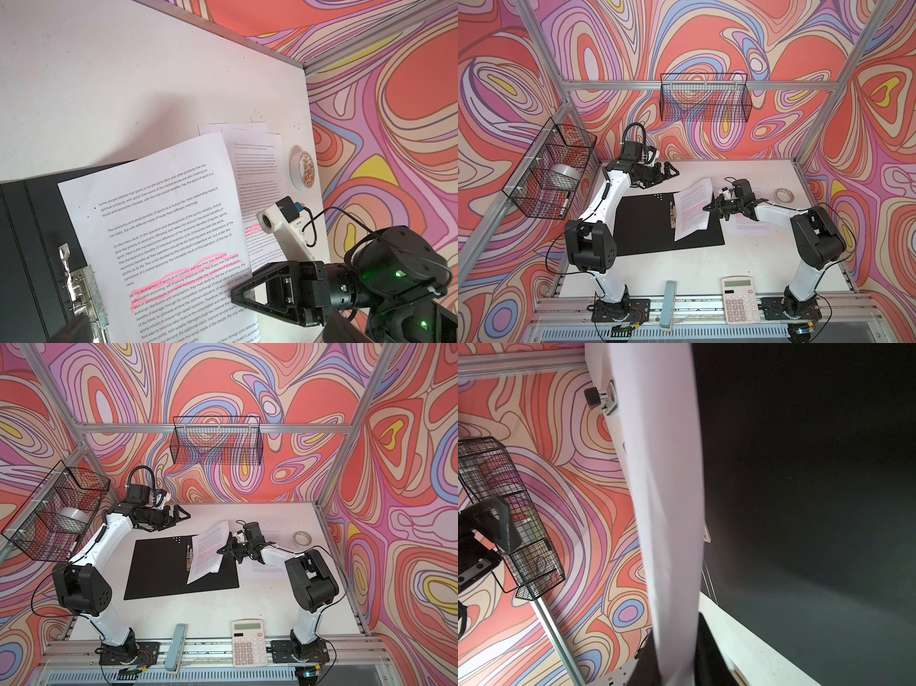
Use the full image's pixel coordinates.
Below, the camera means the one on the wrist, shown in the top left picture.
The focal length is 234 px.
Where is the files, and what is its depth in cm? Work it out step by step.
Position in the image: (175, 262)
Endpoints: (105, 310), (249, 265)
Span in the image = √((249 − 105)² + (310 − 265)²) = 151 px
Real span ≈ 17.3 cm
Distance = focal length × real span / span in the image = 234 × 17.3 / 151 = 26.8 cm
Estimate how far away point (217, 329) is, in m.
0.276
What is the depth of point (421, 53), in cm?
56.5
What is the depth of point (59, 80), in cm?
27.1
